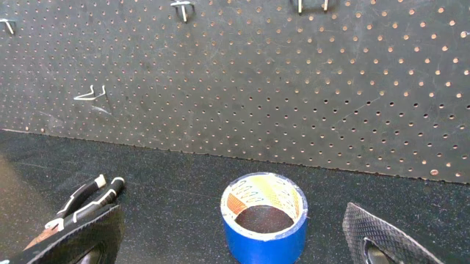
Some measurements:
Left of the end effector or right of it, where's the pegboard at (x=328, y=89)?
right

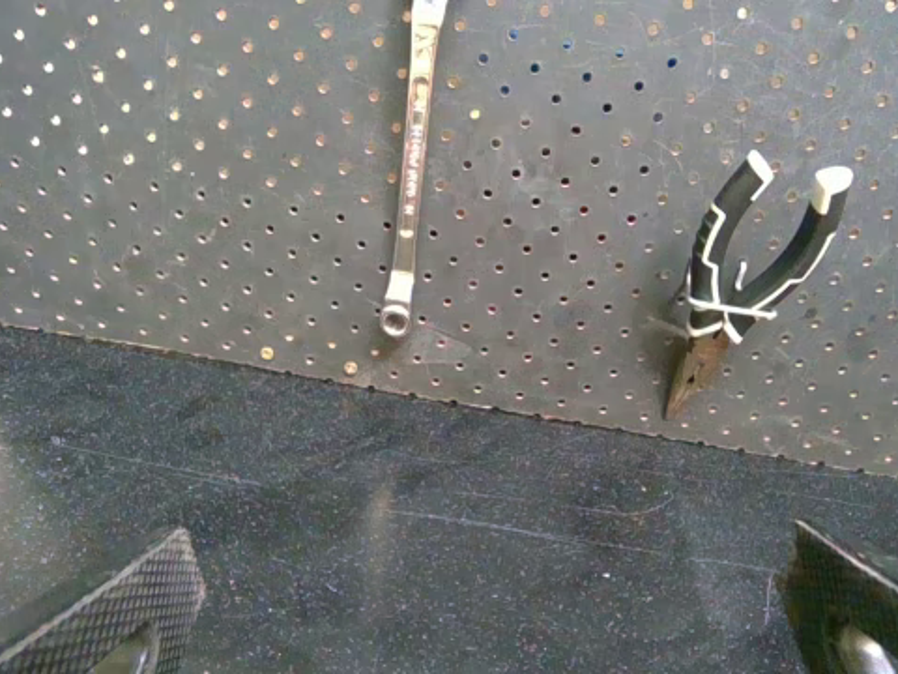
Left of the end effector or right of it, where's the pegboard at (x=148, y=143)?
left

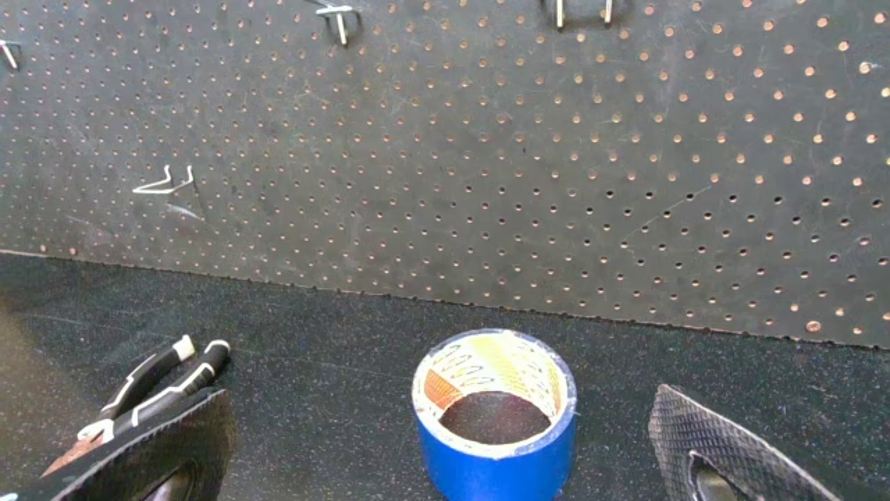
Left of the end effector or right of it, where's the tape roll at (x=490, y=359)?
right

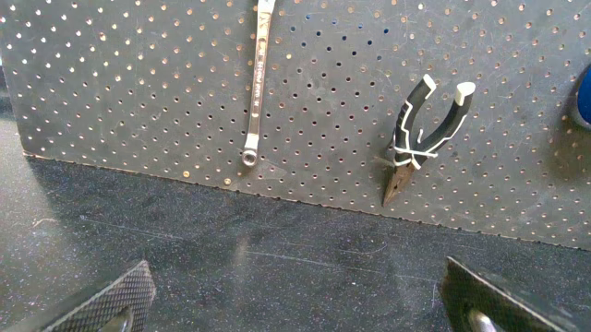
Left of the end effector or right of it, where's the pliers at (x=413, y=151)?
right

